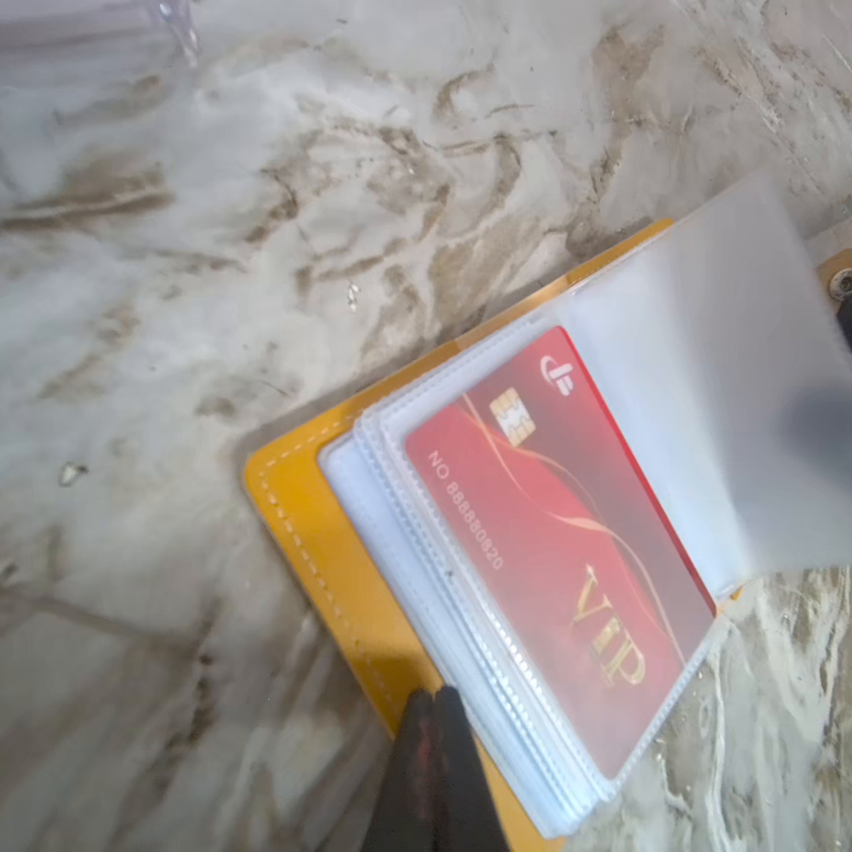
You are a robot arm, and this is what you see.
Query: Work out how far the red credit card at x=523, y=459 is from the camera's viewpoint. Report lengths in mm. A rough figure will do. Number only.
Result: 107
Query: Estimate the actual length of the red credit card at x=523, y=459. Report lengths in mm. A rough figure will do. Number only.
Result: 83
